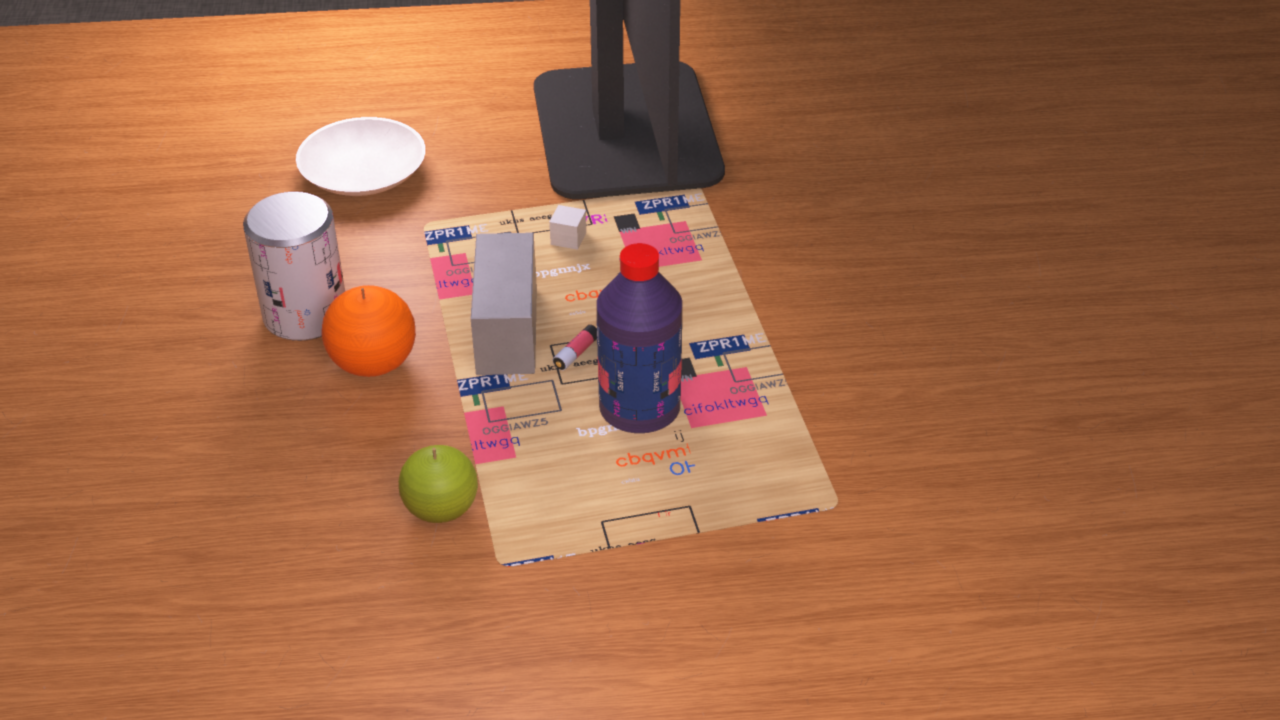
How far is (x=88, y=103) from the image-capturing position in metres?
1.669

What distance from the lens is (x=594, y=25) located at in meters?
1.535

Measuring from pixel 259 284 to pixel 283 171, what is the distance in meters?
0.249

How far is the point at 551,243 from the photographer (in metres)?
1.492

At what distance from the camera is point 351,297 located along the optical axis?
1.330 m

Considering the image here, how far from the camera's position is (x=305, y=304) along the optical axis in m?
1.365

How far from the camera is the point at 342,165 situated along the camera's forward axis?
158.1cm

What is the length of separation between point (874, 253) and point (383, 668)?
612mm

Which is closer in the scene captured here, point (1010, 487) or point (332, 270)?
point (1010, 487)

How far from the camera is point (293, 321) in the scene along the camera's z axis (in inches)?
54.16

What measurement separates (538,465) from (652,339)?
0.140m

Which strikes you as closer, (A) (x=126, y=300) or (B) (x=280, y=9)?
(A) (x=126, y=300)

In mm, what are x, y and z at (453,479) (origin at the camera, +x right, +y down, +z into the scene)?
(-139, 89, 1208)

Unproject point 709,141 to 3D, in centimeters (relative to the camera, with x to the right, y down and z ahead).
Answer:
(6.9, -21.6, 159.9)

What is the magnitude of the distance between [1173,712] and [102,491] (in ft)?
2.667

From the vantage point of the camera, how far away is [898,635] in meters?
1.160

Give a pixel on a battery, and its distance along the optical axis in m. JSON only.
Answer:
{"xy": [575, 347], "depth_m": 1.368}

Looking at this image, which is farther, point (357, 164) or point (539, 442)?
point (357, 164)

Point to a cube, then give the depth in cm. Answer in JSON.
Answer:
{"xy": [568, 227], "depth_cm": 147.3}
